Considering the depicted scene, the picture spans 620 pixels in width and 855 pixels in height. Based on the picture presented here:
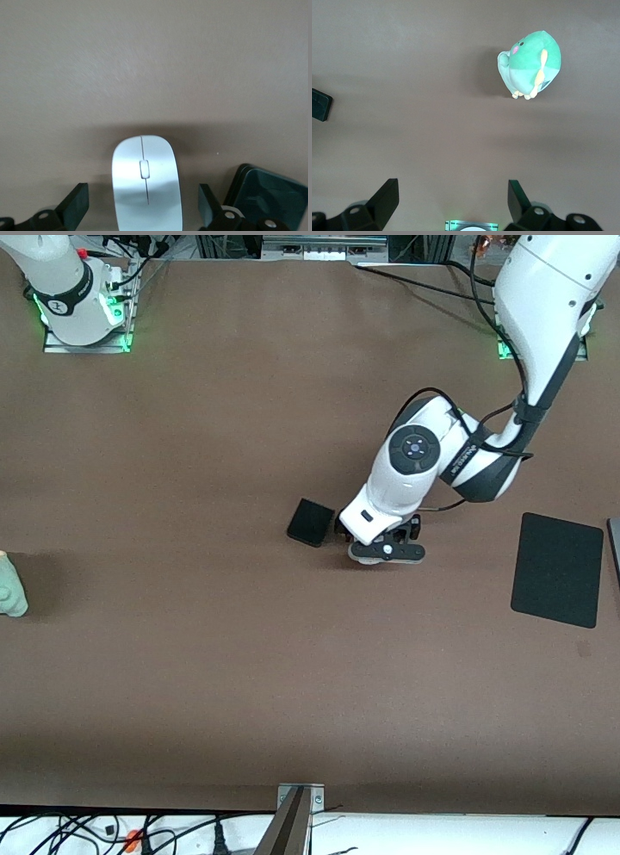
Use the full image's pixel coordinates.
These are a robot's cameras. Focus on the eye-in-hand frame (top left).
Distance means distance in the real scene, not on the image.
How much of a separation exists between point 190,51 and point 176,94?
1.67 inches

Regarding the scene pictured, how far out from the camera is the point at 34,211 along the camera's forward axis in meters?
0.178

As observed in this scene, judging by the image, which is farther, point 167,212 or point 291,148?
point 291,148

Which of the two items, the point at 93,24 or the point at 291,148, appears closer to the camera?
the point at 93,24

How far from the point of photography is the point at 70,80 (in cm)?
16.9

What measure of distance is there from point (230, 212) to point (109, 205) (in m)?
0.123

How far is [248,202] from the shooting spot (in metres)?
0.187

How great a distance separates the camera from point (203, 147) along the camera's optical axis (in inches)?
7.28

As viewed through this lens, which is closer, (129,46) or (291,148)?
(129,46)

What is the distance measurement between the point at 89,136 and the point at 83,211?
0.065m

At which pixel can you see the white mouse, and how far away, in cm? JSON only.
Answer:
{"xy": [146, 187], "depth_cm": 16.2}

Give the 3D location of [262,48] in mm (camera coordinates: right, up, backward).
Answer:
(105, 68, -181)

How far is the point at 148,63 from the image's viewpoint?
6.82 inches

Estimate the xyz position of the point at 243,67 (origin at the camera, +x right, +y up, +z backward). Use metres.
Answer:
(0.086, 0.049, -0.181)

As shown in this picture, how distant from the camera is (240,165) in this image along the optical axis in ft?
0.628

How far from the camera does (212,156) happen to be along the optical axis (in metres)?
0.187

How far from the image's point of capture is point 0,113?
0.167 meters

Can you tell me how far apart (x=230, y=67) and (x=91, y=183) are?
17.6 centimetres
